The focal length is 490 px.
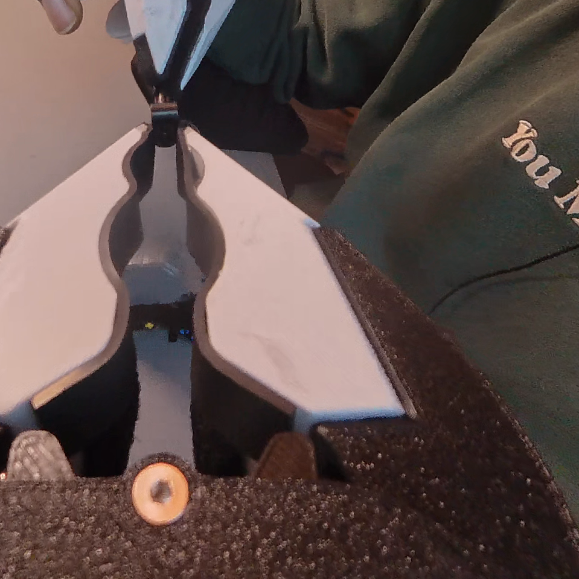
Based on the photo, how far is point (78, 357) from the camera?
2.73 inches

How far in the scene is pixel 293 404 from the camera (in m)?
0.072

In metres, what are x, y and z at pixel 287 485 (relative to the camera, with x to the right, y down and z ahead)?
(-0.001, 0.020, 0.060)

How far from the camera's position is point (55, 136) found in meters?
0.285

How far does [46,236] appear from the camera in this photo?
86 mm

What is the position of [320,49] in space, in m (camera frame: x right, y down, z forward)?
(0.029, -0.218, 0.423)

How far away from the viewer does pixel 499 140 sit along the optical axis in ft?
1.018

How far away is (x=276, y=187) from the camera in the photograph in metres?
0.416

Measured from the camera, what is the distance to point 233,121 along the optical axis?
1.306ft

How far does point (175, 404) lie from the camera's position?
246 mm

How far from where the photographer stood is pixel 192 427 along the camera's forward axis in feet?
0.805

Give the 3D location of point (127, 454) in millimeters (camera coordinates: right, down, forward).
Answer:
(-72, 69, 217)
